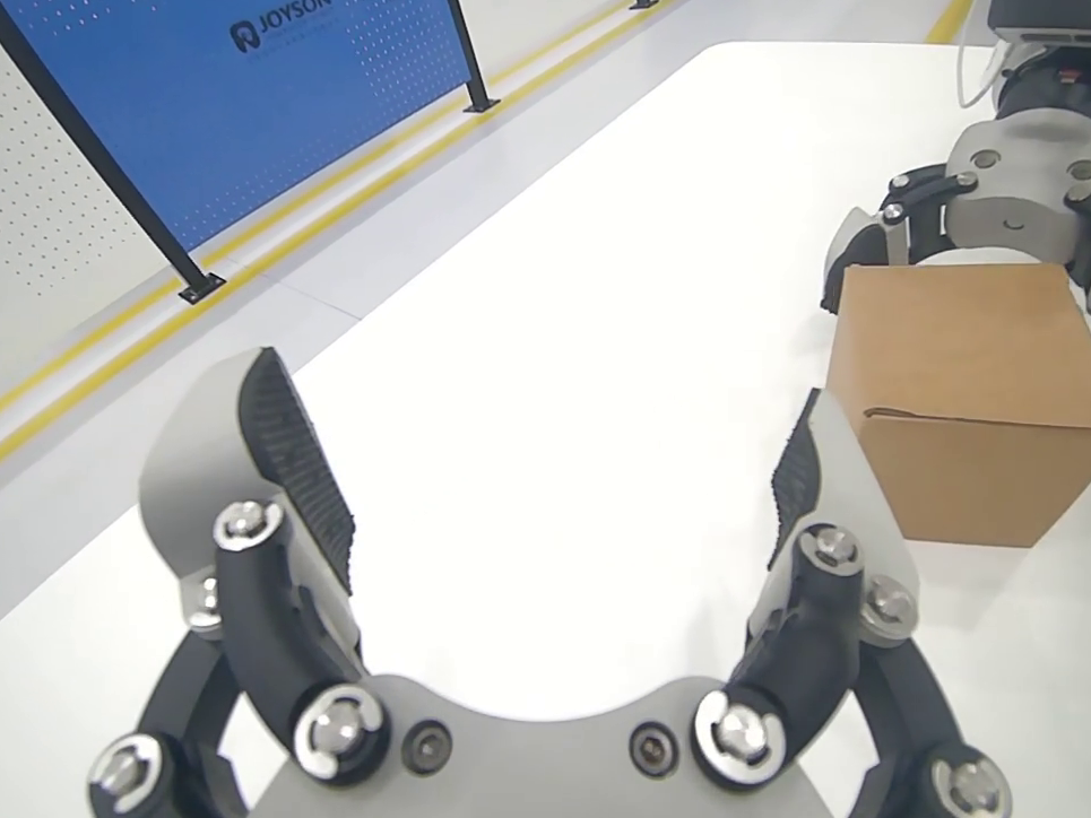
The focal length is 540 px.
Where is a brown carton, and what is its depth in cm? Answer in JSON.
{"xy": [971, 382], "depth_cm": 17.5}
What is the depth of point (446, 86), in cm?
229.3
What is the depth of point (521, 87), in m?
2.50
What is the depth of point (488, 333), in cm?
38.2
